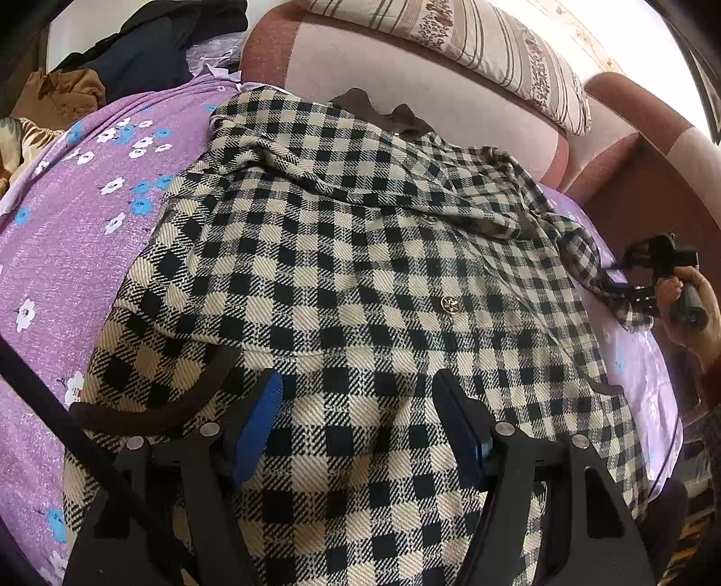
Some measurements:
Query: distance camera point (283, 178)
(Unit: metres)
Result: 0.213 m
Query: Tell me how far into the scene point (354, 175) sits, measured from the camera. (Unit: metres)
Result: 0.229 m
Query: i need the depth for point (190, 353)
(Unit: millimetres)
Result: 122 mm
